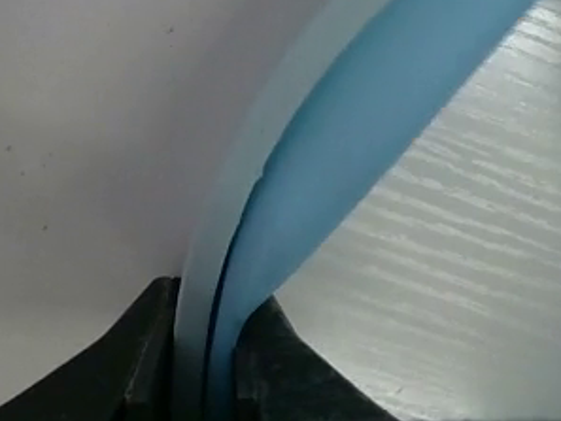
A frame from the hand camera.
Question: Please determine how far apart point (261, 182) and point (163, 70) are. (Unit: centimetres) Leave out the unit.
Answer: 3.7

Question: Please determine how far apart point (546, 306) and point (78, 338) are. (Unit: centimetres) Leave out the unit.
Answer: 9.8

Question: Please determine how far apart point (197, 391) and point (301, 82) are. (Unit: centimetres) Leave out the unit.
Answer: 5.1

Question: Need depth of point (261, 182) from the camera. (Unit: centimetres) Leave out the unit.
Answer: 11.6

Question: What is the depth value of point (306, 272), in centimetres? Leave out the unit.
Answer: 15.2

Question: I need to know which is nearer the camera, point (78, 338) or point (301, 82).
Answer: point (301, 82)

